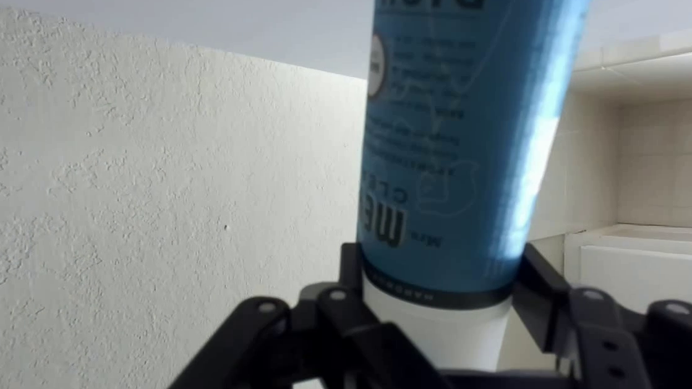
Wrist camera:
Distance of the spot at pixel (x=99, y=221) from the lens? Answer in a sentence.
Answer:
The camera is 42.2 cm from the spot at pixel (x=99, y=221).
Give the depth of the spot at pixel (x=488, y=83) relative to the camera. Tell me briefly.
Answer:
Roughly 10.9 cm.
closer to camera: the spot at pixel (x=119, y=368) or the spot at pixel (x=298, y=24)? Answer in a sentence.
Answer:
Pretty sure it's the spot at pixel (x=298, y=24).
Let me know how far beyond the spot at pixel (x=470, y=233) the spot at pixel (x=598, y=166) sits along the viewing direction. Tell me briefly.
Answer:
114.1 cm farther.
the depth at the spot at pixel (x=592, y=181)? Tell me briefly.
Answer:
123.8 cm.
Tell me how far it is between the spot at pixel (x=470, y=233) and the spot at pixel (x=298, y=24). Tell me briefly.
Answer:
About 22.3 cm.
